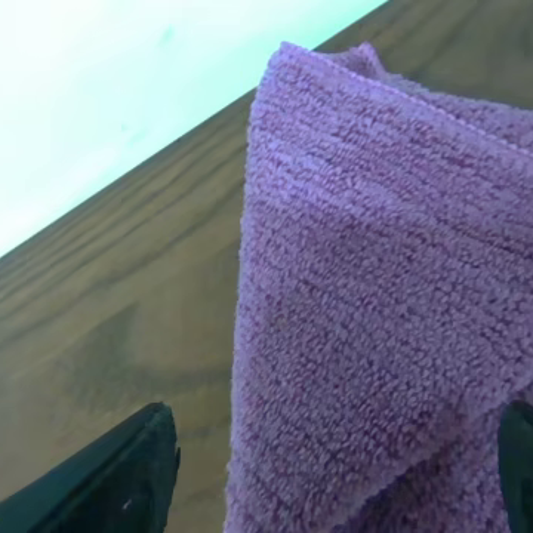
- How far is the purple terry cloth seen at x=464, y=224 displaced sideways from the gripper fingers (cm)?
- Right: 3.1 cm.
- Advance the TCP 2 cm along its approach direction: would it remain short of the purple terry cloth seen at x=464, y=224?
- Yep.
